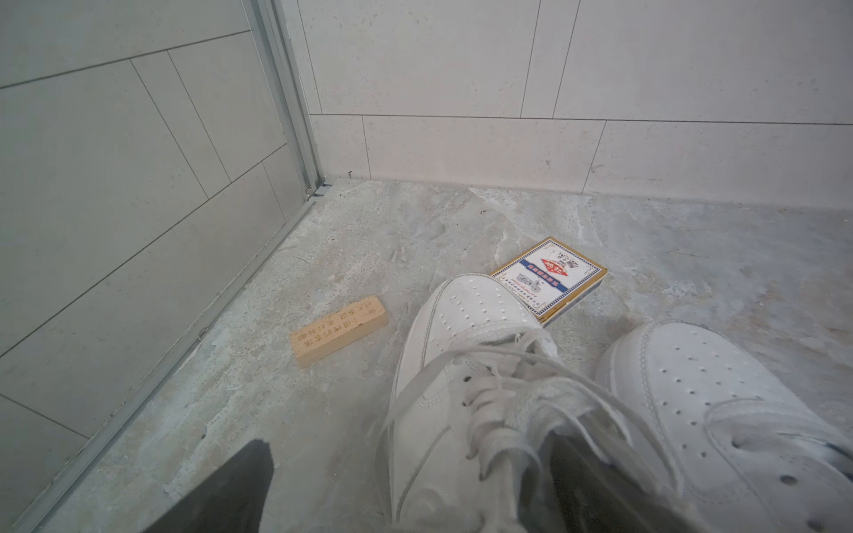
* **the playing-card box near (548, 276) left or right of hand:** Right.
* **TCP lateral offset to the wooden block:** 2 inches left.
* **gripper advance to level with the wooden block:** 5 inches.
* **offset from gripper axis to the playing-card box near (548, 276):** 5 inches right, then 1 inch down.
